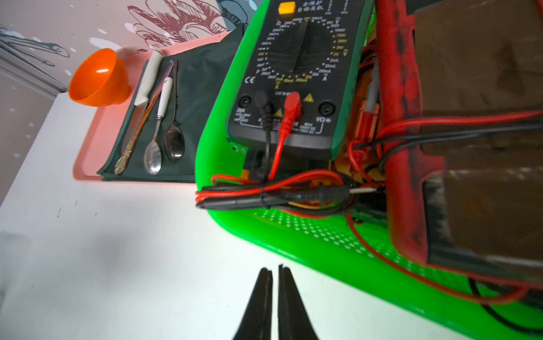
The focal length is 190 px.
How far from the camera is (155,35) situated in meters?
0.372

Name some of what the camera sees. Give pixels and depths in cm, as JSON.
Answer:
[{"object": "multimeter", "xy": [297, 73], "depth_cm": 12.2}, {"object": "red-cased meter", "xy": [405, 147], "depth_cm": 10.3}]

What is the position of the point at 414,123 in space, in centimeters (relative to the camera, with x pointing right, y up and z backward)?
(7.6, 2.2, -10.2)

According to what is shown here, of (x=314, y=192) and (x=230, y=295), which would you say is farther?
(x=230, y=295)

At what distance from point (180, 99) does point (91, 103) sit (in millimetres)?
166

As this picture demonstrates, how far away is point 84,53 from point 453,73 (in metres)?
0.646

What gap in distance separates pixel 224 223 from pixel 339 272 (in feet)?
0.275

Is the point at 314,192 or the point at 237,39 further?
the point at 237,39

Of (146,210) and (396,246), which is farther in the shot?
(146,210)

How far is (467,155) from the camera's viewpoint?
0.290ft

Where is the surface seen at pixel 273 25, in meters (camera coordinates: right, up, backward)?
(0.001, 0.098, -0.141)

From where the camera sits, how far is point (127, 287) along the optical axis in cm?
25.9

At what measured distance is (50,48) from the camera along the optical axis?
0.424 m

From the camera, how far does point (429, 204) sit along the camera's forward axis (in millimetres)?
92

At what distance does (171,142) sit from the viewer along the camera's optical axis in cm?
30.2

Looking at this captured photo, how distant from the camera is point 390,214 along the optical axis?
4.26 inches

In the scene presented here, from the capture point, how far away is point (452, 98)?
3.86 inches

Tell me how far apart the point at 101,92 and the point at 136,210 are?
21.1cm
